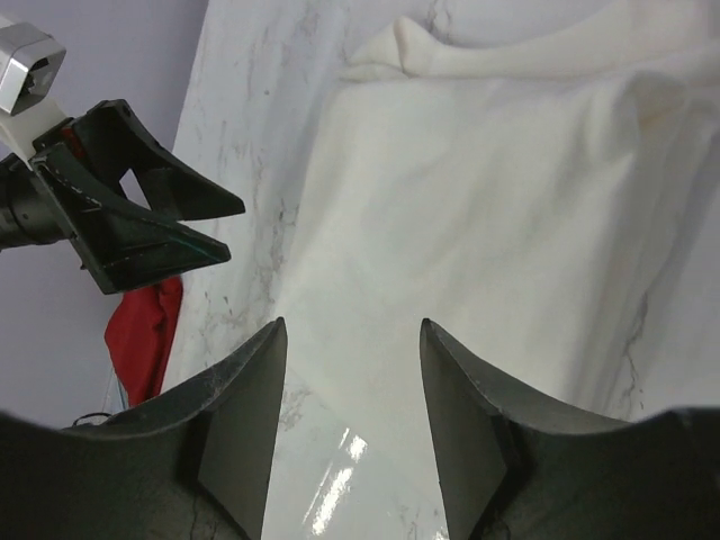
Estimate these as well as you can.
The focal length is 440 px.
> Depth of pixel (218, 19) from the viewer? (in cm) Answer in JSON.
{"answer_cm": 59.3}
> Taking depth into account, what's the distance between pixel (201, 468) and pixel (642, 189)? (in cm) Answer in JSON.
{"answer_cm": 19.2}
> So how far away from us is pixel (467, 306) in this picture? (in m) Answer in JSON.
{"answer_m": 0.239}
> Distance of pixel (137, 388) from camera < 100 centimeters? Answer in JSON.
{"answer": true}
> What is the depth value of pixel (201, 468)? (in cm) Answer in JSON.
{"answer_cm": 6.9}
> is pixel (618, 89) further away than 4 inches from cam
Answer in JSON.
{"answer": true}
